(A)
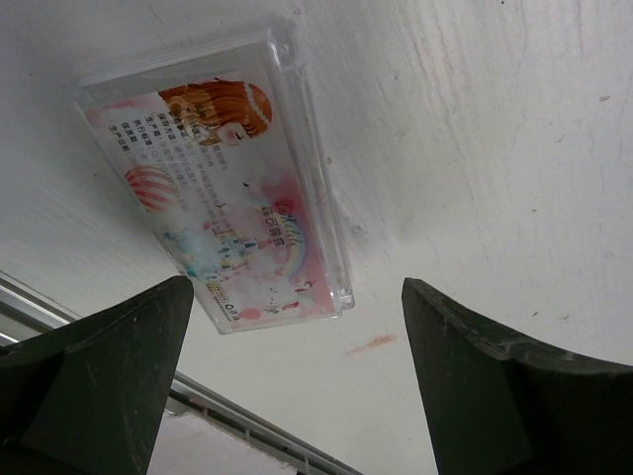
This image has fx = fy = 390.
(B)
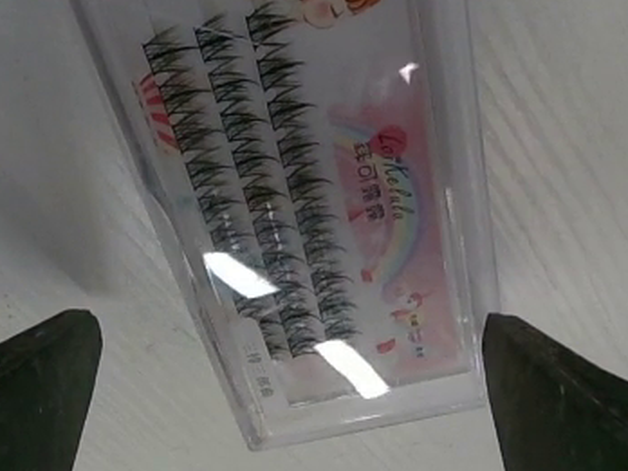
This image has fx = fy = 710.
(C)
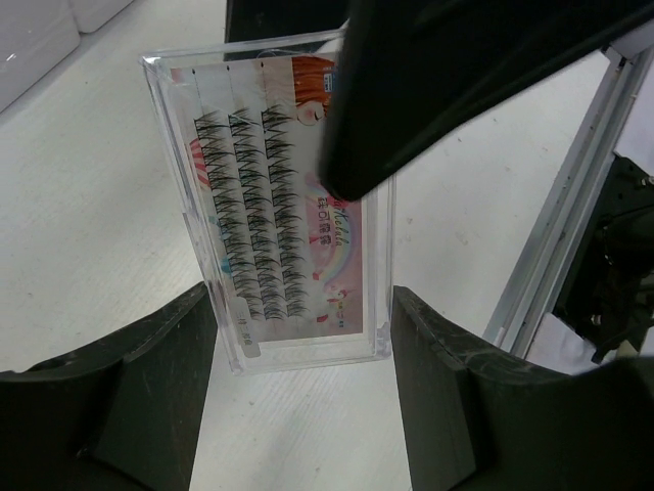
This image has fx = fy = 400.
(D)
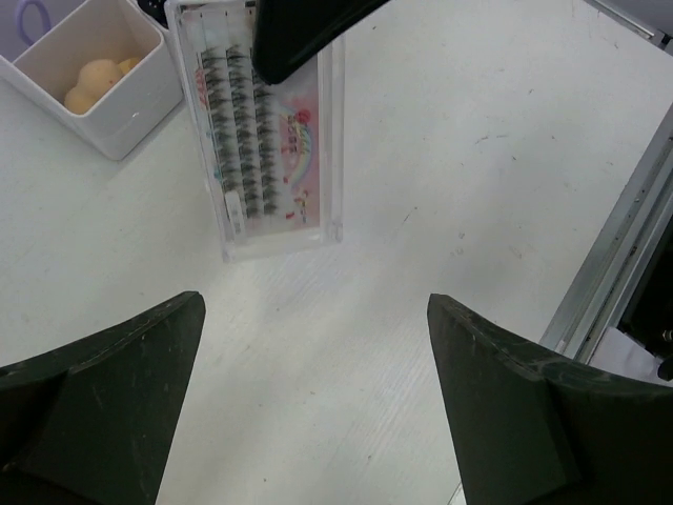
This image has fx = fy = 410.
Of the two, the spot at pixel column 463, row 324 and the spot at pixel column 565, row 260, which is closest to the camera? The spot at pixel column 463, row 324
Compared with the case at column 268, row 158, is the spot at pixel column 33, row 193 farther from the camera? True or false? True
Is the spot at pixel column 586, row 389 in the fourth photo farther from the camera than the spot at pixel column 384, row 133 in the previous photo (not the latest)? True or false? False
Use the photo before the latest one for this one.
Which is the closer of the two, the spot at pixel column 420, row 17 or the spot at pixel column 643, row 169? The spot at pixel column 420, row 17
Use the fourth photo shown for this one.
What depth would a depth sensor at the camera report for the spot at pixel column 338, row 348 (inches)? 13.3 inches
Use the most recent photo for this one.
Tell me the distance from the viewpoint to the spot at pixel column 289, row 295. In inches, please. 13.6 inches
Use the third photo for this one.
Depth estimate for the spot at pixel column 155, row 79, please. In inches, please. 3.8 inches
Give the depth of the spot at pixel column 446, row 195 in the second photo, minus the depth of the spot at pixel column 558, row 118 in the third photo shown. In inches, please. -10.5 inches
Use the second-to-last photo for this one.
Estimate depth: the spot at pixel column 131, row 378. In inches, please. 3.1 inches
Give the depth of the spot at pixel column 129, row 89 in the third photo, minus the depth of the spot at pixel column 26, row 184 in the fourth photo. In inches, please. -2.0 inches
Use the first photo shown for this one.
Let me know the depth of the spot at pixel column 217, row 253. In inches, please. 5.6 inches
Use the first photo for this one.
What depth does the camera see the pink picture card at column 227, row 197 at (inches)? 4.9 inches
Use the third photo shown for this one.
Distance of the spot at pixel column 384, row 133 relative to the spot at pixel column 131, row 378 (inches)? 2.8 inches
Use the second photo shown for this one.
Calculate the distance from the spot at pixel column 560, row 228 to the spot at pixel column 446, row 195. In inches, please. 1.1 inches
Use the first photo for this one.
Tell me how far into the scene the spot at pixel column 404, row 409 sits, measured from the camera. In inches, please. 11.1 inches
